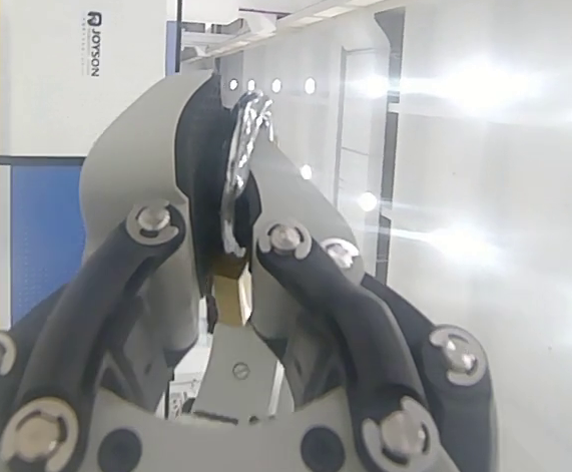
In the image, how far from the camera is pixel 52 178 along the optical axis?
2.866 metres

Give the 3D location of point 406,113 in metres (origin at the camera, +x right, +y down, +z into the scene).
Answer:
(1.266, -1.263, 5.002)

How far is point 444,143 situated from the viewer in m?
4.571

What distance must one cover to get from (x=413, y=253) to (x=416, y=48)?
2.080 m

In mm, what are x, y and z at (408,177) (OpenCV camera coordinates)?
(1254, -598, 5051)

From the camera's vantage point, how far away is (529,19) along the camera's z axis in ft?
11.945

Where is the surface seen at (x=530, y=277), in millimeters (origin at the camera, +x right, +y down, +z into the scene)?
(1846, 295, 3938)

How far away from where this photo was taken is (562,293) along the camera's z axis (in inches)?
146.95

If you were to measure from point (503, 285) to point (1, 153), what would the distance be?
385.1cm

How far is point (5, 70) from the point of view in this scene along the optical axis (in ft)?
8.457

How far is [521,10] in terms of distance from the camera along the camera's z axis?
146.07 inches

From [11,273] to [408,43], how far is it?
4.262 meters

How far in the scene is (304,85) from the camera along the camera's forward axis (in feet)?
22.133

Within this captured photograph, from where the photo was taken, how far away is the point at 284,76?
7.201 metres

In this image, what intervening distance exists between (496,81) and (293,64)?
362.6 centimetres

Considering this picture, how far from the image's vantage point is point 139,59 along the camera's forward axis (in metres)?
2.754
